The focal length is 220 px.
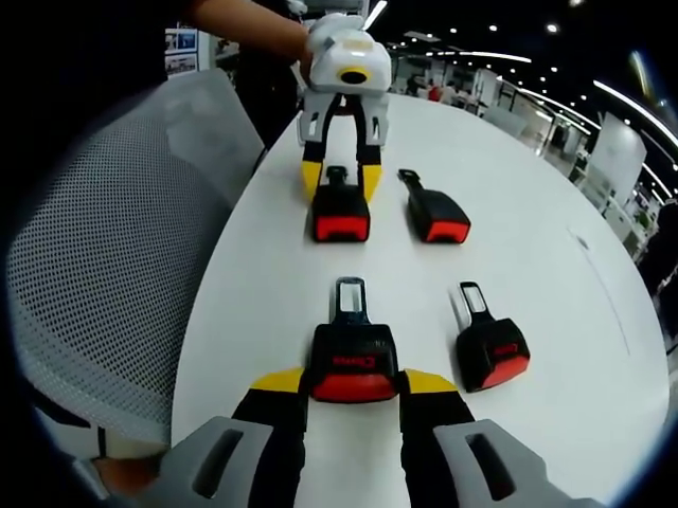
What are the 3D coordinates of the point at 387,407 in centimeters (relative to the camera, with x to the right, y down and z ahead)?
(2.6, 9.4, 12.0)

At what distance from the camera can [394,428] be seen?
0.365 feet

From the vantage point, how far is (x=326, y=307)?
0.548 ft

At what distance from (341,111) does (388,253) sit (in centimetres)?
18.7

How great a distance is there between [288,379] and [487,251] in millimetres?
236

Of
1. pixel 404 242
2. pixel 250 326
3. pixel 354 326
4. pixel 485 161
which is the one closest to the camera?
pixel 354 326

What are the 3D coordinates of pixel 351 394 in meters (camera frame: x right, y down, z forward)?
(0.002, 0.071, 0.104)

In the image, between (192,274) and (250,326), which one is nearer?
(250,326)

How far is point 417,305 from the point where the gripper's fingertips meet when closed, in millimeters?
76

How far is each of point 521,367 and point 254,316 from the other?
0.20 metres

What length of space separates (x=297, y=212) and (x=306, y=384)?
0.19m

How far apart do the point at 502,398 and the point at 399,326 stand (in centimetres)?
10.8

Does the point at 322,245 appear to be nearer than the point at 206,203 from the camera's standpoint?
Yes

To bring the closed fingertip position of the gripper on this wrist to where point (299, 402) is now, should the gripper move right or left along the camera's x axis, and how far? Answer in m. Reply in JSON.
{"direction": "left", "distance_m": 0.023}

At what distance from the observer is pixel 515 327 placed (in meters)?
0.13

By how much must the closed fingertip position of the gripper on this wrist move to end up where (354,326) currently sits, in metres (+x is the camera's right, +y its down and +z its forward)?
(0.001, -0.023, 0.004)

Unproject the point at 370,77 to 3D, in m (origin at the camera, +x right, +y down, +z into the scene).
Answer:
(0.022, -0.170, 0.156)

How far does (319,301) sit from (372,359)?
0.07m

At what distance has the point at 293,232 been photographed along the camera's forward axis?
21.8 centimetres

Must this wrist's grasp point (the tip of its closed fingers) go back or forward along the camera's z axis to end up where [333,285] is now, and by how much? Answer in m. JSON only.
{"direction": "forward", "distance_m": 0.055}

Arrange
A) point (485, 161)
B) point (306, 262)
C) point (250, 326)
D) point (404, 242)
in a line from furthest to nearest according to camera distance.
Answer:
point (485, 161), point (404, 242), point (306, 262), point (250, 326)

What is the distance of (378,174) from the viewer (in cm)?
23.3

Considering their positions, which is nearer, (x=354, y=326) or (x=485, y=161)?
(x=354, y=326)

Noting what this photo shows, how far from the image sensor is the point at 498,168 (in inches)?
16.24

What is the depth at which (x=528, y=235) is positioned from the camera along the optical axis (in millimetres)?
250

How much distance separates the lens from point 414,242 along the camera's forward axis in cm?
21.8

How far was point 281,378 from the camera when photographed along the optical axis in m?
0.09
